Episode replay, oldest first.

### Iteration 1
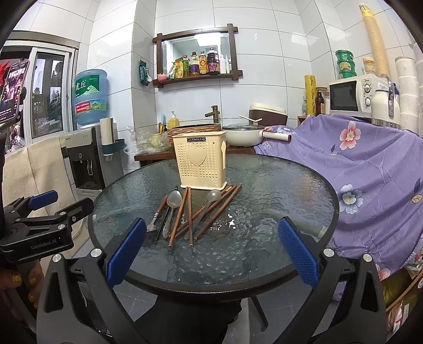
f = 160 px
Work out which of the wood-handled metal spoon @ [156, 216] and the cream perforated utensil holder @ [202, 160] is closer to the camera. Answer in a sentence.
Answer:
The wood-handled metal spoon sits closer.
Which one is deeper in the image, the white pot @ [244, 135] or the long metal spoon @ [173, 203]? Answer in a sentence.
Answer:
The white pot sits farther back.

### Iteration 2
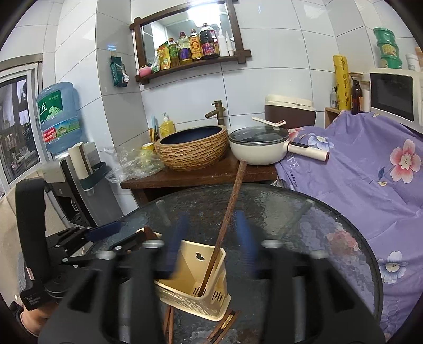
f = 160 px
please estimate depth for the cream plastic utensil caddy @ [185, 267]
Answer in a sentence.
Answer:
It's about 0.221 m away.
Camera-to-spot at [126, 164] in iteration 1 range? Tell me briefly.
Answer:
Maybe 1.123 m.

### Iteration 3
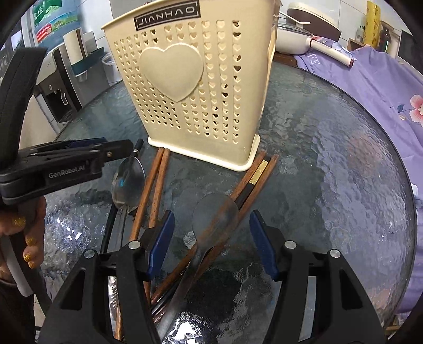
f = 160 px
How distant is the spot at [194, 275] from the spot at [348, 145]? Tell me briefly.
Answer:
0.269 m or so.

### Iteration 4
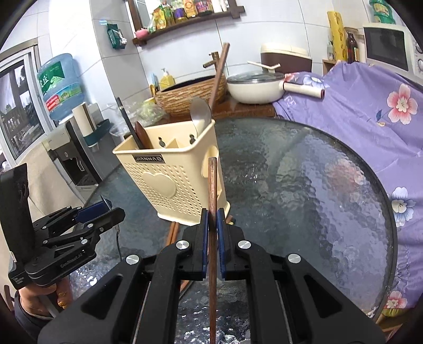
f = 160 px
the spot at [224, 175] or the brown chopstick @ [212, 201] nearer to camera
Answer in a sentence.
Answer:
The brown chopstick @ [212, 201] is closer to the camera.
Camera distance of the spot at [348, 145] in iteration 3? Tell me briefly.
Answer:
About 0.184 m.
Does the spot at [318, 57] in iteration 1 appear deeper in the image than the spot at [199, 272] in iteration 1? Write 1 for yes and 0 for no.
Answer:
1

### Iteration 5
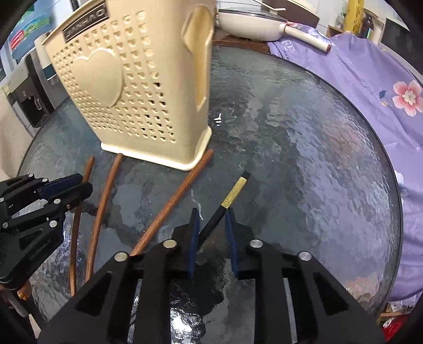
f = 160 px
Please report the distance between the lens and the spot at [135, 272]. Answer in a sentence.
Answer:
That's 0.063 m.
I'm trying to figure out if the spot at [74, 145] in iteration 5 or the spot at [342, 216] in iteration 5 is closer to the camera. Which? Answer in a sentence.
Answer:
Pretty sure it's the spot at [342, 216] in iteration 5.
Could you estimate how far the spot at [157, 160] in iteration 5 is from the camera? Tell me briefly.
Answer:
Roughly 0.158 m.
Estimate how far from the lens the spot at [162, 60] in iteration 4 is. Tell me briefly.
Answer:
Roughly 0.921 m.
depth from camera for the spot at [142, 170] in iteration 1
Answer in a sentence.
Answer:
I'd estimate 0.694 m.
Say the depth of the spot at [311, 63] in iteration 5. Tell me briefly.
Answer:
Depth: 0.396 m.
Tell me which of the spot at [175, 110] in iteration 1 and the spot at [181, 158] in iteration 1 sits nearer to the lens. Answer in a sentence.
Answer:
I'd say the spot at [181, 158] in iteration 1.
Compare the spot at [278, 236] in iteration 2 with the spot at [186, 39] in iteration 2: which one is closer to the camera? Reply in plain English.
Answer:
The spot at [278, 236] in iteration 2, by the look of it.
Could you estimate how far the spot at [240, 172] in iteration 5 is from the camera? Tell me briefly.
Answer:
0.159 m.
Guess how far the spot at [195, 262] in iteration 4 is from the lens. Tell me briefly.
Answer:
About 0.071 m.
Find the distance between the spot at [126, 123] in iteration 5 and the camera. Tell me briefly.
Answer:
Around 0.120 m.
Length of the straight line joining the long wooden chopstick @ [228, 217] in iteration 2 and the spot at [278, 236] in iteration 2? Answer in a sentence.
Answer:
I get 0.258 m.
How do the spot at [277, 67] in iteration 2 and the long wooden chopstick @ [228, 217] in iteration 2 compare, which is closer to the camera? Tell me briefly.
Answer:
The long wooden chopstick @ [228, 217] in iteration 2, I think.
